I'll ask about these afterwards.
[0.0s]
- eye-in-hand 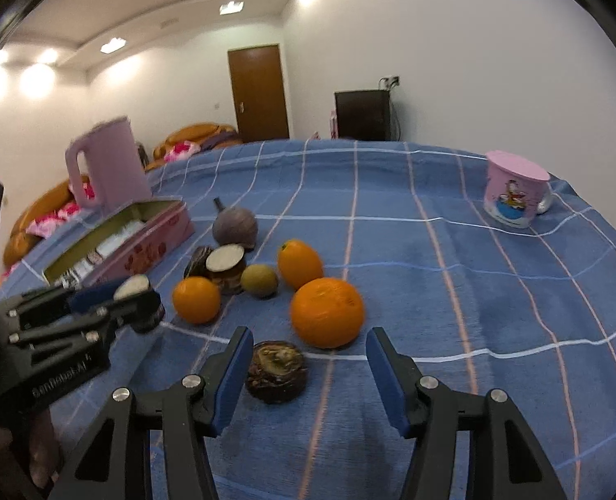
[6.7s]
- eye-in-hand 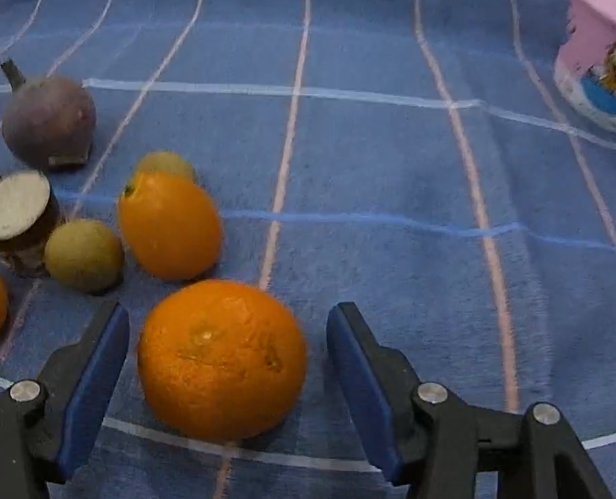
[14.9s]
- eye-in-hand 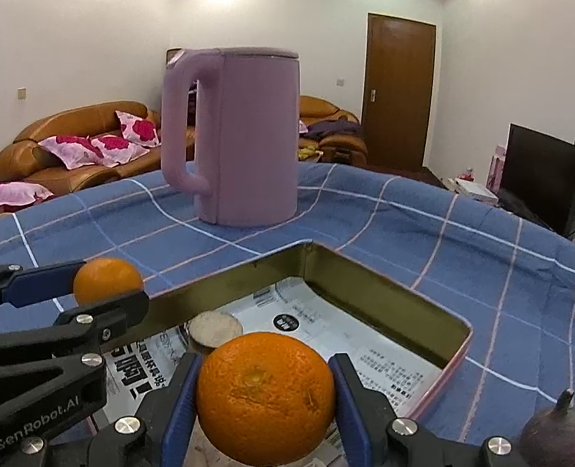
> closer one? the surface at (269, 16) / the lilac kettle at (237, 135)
The nearer one is the lilac kettle at (237, 135).
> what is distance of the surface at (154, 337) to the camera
Estimated at 19.6 centimeters.
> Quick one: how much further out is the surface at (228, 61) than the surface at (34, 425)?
26.2 centimeters, approximately.
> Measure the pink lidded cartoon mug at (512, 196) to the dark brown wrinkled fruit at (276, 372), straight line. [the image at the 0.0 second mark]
About 33.4 centimeters apart.
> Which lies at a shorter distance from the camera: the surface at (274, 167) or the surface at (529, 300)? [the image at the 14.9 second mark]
Should be the surface at (529, 300).
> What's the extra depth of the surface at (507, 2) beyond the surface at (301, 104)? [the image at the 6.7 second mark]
About 5.9 centimeters.
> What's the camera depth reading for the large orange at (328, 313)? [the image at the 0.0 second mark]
It's roughly 14.0 centimeters from the lens.
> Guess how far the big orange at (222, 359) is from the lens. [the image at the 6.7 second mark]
That's 9.6 centimeters.
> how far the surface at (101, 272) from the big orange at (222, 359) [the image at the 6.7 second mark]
My estimate is 6.2 centimeters.
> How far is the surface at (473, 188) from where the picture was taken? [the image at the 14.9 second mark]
Estimated at 190.5 centimeters.
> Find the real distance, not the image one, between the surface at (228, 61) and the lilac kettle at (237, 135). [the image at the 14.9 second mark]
Around 8.5 centimeters.
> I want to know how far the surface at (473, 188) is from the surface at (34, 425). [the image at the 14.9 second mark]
About 226.6 centimeters, straight-line.
